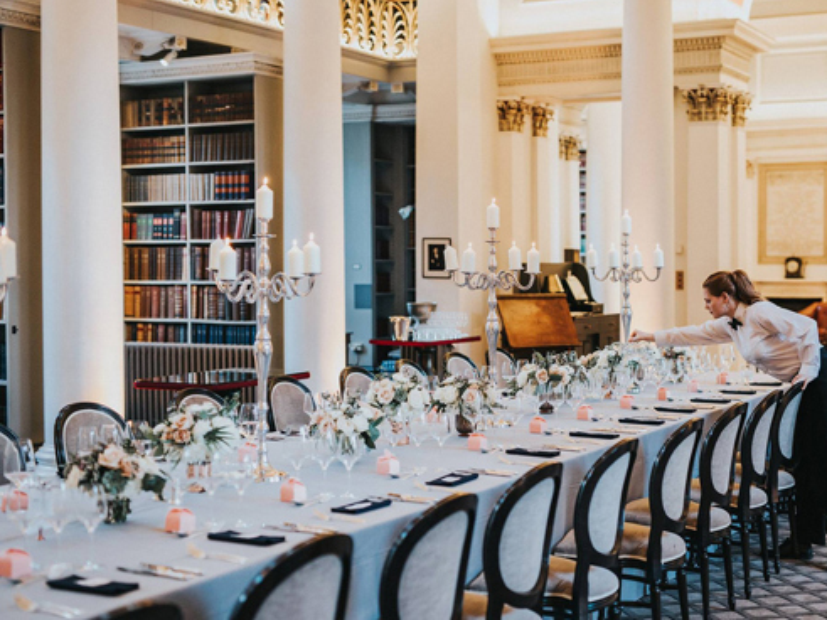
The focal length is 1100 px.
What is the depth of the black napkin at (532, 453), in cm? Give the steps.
Edge pixels: (505, 451), (560, 454)
Actual size ≈ 23.1 cm
Size in the image = √((560 - 505)² + (454 - 451)²) = 55 px
Distance from the camera = focal length × actual size / size in the image = 1100 × 23.1 / 55 = 462.0 cm
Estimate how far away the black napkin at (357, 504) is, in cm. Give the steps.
Edge pixels: (332, 513), (390, 498)
Actual size ≈ 19.2 cm
Size in the image = √((390 - 332)² + (513 - 498)²) = 60 px
Distance from the camera = focal length × actual size / size in the image = 1100 × 19.2 / 60 = 352.0 cm
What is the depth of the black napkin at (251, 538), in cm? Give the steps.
Edge pixels: (207, 534), (284, 542)
Actual size ≈ 21.7 cm
Size in the image = √((284 - 207)² + (542 - 534)²) = 77 px
Distance from the camera = focal length × actual size / size in the image = 1100 × 21.7 / 77 = 310.0 cm
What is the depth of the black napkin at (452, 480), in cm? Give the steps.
Edge pixels: (430, 486), (474, 471)
Actual size ≈ 17.1 cm
Size in the image = √((474 - 430)² + (486 - 471)²) = 46 px
Distance from the camera = focal length × actual size / size in the image = 1100 × 17.1 / 46 = 408.9 cm
